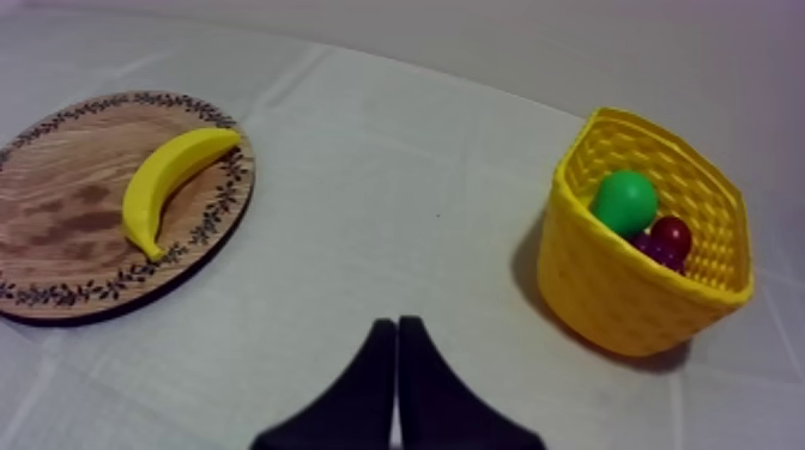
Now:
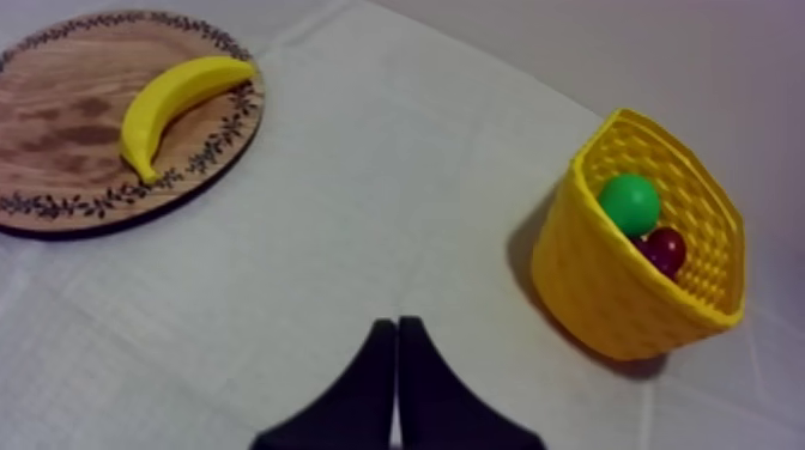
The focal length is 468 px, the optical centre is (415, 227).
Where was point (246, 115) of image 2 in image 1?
[238, 181]
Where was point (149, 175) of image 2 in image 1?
[155, 252]
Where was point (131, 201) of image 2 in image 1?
[141, 280]
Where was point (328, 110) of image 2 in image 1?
[318, 163]
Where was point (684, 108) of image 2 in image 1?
[668, 94]
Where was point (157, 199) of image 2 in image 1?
[166, 274]
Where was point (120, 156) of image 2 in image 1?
[125, 238]
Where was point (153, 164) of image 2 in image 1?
[158, 241]
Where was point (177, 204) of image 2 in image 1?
[186, 276]
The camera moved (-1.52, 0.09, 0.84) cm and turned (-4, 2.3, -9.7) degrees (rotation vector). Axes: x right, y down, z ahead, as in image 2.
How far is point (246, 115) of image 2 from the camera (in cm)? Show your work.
In image 1: (238, 181)
Lens distortion: too large to triangulate
Depth ≈ 35.6 cm
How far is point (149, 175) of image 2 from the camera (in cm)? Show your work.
In image 1: (155, 252)
Lens distortion: too large to triangulate
Depth ≈ 28.0 cm
